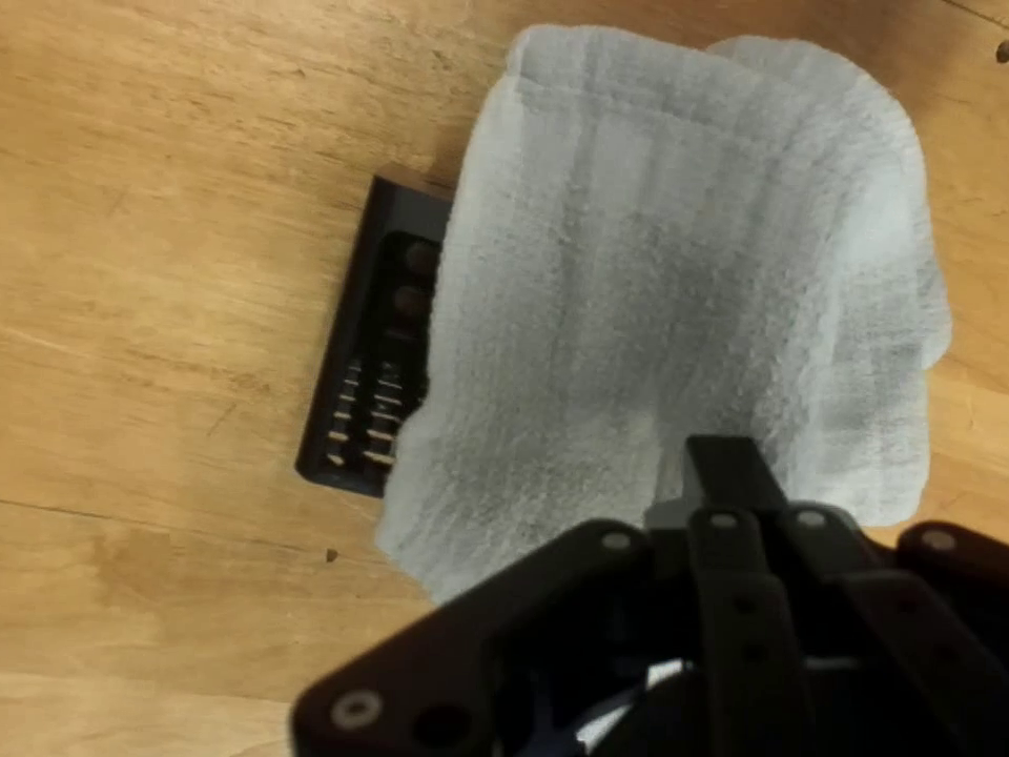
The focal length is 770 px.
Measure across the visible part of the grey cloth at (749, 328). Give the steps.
Actual size ≈ 12.7 cm
Endpoints: (433, 308), (949, 341)
Apparent size = √((949 − 433)² + (341 − 308)²) = 517 px
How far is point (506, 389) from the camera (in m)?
0.181
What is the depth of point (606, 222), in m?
0.172
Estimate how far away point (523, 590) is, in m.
0.106
